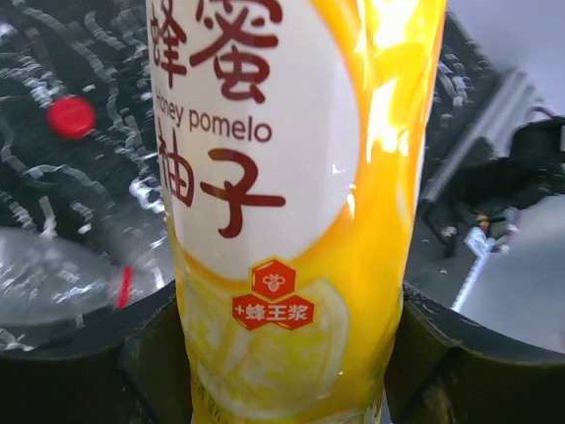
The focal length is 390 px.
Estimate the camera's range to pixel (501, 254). Around 55.4cm
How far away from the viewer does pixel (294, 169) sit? Around 6.4cm
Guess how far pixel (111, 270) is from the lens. Around 32.3cm
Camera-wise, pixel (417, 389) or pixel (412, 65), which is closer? Pixel (412, 65)
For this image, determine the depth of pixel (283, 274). Around 7.2cm
